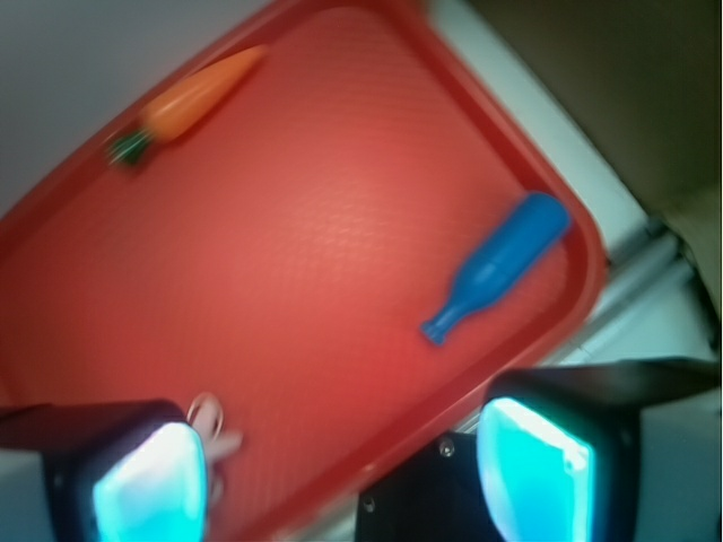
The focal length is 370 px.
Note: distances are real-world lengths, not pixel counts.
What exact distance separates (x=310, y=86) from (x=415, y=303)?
16.8cm

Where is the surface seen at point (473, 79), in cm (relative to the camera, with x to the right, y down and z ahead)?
(8.7, -13.1, 24.2)

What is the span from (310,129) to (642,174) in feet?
0.738

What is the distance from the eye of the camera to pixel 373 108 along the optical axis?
0.256 m

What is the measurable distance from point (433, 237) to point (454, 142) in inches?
2.68

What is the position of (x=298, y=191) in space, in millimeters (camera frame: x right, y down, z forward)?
(-30, -58, 252)

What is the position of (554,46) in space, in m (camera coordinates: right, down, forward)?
(0.139, -0.151, 0.231)

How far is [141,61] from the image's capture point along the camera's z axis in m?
0.265

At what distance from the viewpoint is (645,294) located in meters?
0.224

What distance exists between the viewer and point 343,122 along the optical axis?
25.6 centimetres

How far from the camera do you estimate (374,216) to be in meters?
0.248

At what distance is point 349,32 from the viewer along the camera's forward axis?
0.262 meters

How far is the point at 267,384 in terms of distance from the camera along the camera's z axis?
24.0cm

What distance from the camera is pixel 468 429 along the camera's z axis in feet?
0.726

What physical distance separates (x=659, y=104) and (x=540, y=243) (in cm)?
10.4

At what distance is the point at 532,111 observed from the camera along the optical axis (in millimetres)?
257

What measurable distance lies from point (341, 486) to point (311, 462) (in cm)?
2.5

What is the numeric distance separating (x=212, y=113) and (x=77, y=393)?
0.219 metres
